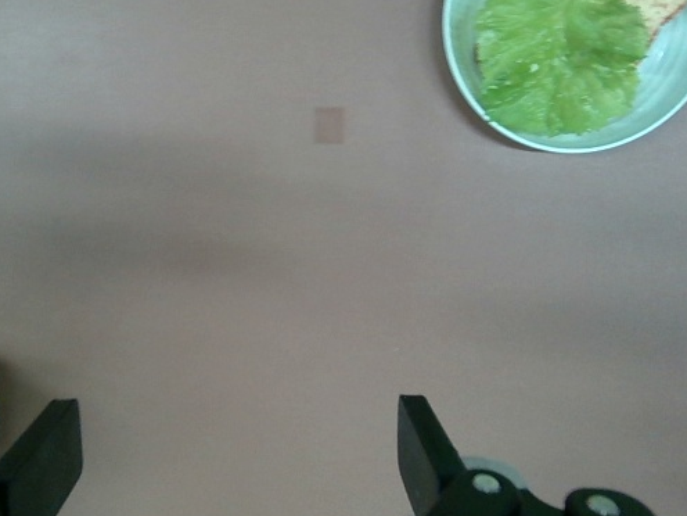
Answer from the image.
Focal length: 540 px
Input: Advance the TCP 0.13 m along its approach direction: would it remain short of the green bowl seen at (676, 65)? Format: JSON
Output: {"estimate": true}
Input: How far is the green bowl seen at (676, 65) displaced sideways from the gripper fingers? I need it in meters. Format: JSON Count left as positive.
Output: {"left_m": -0.308}
